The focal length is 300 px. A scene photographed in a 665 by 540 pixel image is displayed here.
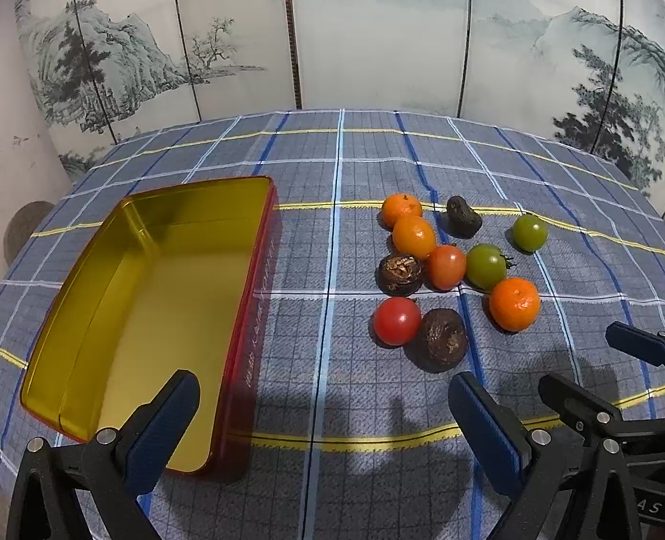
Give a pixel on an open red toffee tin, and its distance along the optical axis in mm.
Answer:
(154,297), 223 mm

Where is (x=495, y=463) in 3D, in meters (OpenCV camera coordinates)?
(0.048, 0.055, 0.063)

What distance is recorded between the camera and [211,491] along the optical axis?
0.125 m

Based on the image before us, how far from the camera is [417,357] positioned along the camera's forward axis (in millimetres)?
183

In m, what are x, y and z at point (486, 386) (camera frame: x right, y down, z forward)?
(0.100, 0.073, 0.159)

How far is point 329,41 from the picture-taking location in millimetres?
642

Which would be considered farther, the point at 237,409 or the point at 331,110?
the point at 331,110

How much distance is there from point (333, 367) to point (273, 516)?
0.102 meters

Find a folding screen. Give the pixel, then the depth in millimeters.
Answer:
(370, 33), 616 millimeters

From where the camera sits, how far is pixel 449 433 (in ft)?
0.470

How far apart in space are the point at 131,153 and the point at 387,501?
683 mm

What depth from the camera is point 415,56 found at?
65.5 centimetres

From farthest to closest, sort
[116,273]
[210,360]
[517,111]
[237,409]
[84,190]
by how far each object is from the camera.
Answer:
[517,111] > [84,190] > [116,273] > [210,360] > [237,409]

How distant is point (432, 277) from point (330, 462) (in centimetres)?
14.6

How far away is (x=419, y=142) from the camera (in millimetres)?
406

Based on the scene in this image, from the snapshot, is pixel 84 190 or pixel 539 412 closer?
pixel 539 412

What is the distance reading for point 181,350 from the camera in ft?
0.625

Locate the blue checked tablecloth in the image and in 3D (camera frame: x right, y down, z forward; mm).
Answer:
(351, 163), at (25, -136, 357)

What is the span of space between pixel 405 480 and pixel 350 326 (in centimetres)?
10.8

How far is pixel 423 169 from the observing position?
34.7 cm
